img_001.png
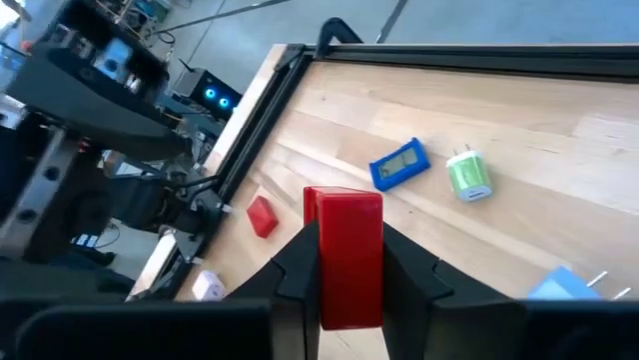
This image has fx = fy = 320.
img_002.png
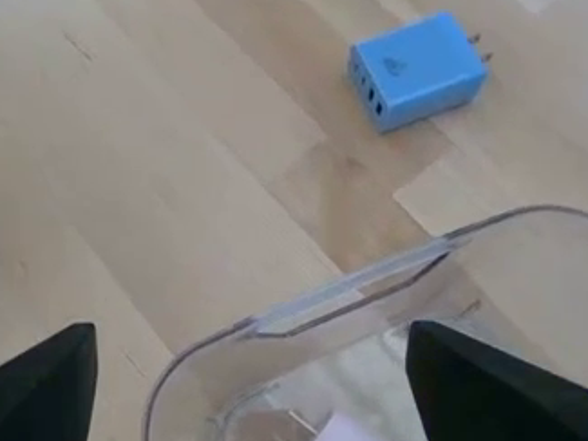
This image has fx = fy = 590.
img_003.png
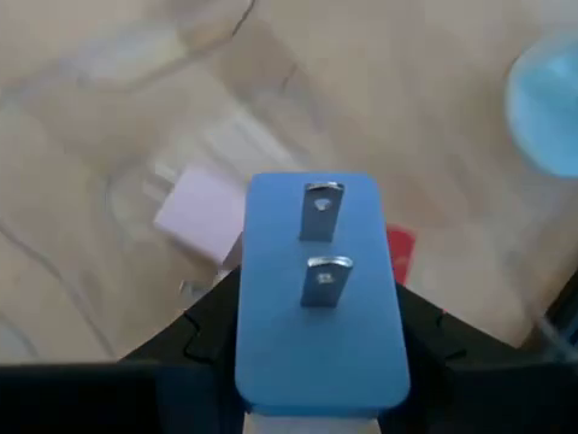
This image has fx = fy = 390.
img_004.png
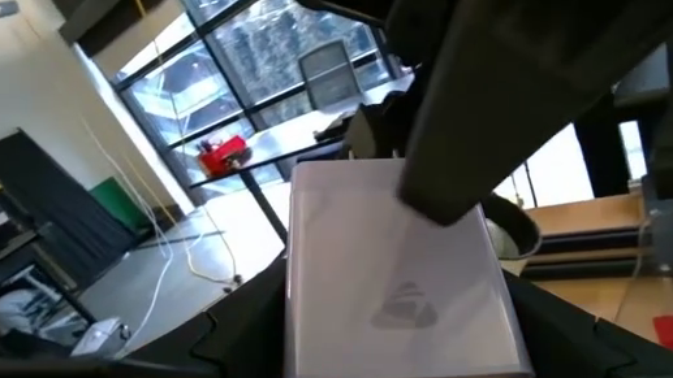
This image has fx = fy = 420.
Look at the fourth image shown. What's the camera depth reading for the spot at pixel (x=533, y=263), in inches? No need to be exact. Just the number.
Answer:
22
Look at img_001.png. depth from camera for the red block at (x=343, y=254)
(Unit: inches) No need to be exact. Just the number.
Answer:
3
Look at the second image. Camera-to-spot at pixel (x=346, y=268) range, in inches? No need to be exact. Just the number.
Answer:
12
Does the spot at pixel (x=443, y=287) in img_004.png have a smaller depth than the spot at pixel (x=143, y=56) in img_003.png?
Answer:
yes
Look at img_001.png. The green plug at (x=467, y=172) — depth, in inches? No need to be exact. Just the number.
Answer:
11
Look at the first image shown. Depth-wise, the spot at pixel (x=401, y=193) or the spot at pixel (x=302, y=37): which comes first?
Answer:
spot at pixel (x=401, y=193)
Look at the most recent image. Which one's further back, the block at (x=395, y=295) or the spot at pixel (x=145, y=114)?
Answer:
spot at pixel (x=145, y=114)
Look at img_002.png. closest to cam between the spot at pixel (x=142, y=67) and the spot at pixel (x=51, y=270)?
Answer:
spot at pixel (x=51, y=270)
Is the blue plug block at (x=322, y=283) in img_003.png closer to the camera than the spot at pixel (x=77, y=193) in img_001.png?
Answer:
yes
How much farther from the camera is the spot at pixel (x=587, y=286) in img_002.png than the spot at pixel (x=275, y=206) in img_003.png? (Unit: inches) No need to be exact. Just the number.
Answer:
9
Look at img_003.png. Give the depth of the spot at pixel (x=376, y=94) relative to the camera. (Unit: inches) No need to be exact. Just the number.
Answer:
10
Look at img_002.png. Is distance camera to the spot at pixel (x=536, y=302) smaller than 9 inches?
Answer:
no
